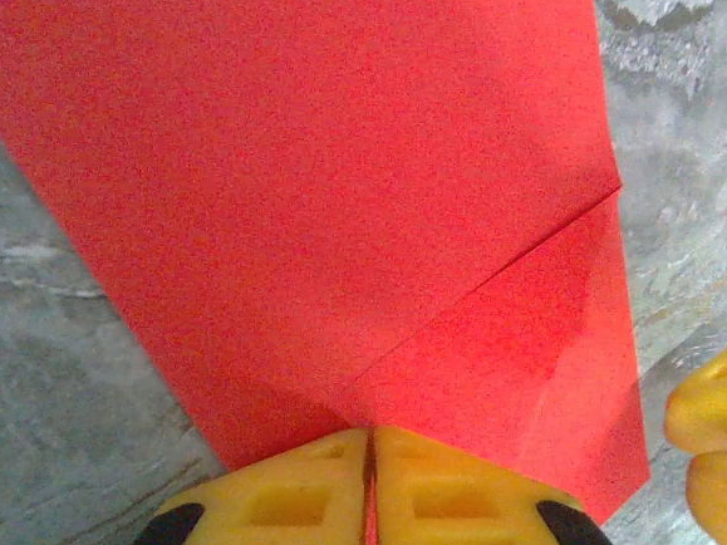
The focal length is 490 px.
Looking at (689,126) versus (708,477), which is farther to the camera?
(689,126)

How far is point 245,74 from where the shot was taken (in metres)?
0.07

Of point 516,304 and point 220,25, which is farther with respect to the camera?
point 516,304

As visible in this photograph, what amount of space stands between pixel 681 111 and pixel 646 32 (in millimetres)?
24

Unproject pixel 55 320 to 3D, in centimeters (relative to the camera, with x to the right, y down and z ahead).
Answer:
(-4.0, 0.6, 6.3)

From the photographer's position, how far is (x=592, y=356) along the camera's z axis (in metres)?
0.12

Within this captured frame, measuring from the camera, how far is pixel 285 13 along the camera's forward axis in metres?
0.07

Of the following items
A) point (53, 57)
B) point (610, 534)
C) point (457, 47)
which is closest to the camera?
point (53, 57)

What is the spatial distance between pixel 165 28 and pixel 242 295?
0.122 ft

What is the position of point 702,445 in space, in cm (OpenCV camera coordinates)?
(8.4, 4.3, 12.1)

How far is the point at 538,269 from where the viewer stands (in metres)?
0.10

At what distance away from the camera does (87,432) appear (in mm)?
68

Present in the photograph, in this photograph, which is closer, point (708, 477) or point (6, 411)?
point (6, 411)

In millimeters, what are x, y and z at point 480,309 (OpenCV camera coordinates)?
(23, 7, 99)

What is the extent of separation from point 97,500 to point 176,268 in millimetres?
37

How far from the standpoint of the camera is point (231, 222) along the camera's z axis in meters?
0.07

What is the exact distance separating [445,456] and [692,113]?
0.336 feet

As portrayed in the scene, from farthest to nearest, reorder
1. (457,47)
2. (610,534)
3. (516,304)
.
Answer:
(610,534), (516,304), (457,47)

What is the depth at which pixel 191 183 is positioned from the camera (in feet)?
0.22

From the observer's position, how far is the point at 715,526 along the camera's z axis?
99mm

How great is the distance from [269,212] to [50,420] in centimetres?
4.1

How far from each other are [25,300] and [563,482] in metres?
0.13

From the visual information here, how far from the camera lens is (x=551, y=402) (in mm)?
118
